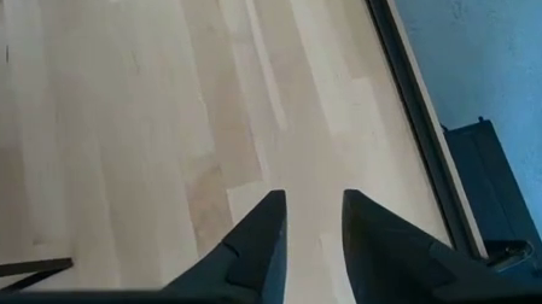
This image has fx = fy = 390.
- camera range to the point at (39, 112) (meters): 0.494
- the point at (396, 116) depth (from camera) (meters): 0.488
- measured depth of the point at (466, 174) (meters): 0.817
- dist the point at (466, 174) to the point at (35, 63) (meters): 0.805
